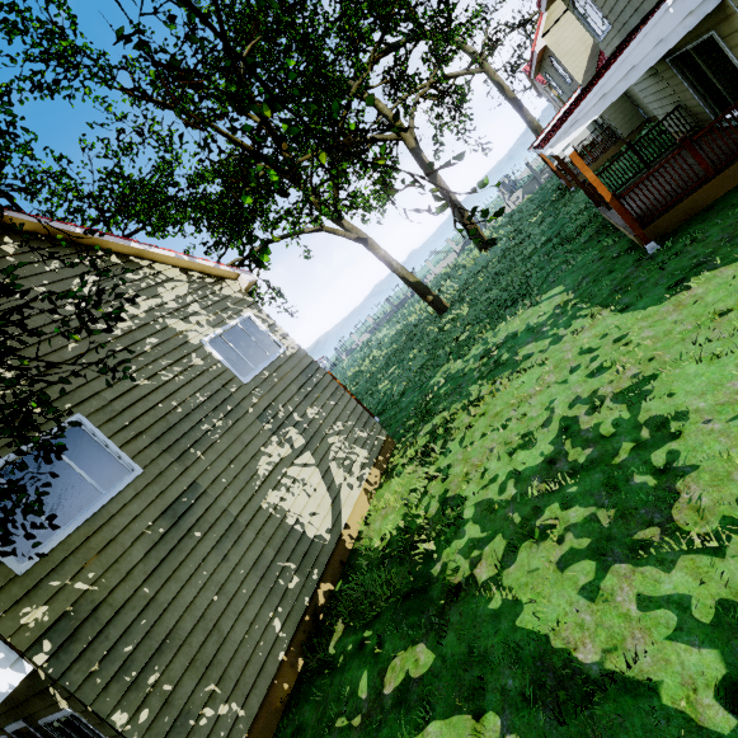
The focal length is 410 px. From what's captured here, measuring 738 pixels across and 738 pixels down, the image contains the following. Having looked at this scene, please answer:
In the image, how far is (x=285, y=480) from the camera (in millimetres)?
8519

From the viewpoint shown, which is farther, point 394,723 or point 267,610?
point 267,610

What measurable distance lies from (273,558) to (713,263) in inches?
352

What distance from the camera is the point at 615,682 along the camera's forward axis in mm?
3252

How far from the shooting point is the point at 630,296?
7873 millimetres

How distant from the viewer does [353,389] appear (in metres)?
26.9

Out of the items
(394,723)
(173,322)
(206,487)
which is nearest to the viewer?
(394,723)

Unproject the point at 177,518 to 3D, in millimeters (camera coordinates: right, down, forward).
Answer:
(-3171, 2468, 6677)

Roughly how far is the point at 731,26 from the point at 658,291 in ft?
15.5

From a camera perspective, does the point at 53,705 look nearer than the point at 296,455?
Yes

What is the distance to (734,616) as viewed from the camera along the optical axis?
119 inches

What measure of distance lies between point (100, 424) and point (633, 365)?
335 inches

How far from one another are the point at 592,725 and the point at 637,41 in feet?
32.4

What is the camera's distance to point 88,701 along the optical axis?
4.87 m

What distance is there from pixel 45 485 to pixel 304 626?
15.3 feet

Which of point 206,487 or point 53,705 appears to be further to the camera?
point 206,487

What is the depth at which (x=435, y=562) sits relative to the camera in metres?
6.16

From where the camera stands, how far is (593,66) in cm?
1873

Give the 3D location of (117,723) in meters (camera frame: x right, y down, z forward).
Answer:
(-3.06, 4.30, 4.94)

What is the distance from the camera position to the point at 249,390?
923 centimetres

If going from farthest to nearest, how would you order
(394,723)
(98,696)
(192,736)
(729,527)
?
(192,736)
(98,696)
(394,723)
(729,527)

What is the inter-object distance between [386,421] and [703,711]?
38.9ft

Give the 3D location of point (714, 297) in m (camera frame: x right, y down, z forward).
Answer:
(4.97, -1.03, 5.94)
